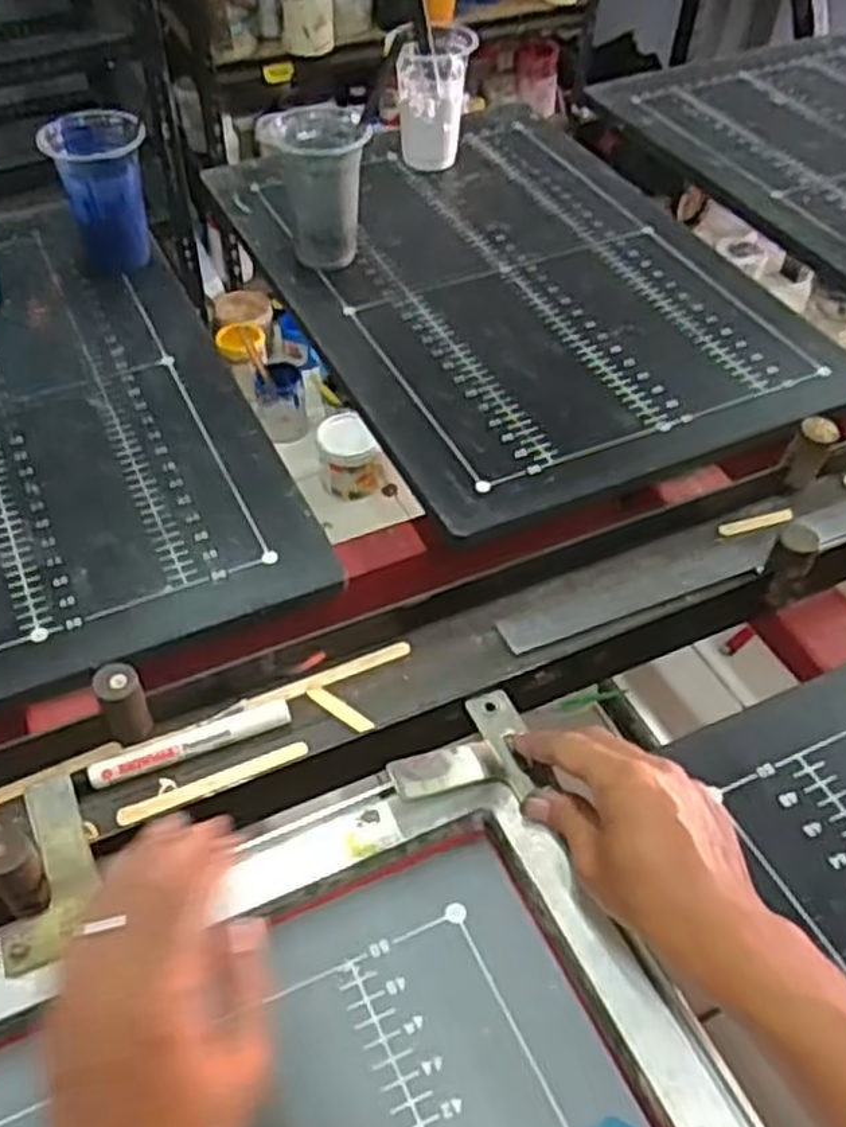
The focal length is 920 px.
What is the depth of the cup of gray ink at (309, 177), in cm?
83.9
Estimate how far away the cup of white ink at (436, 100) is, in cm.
95.4
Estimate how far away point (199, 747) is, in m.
0.524
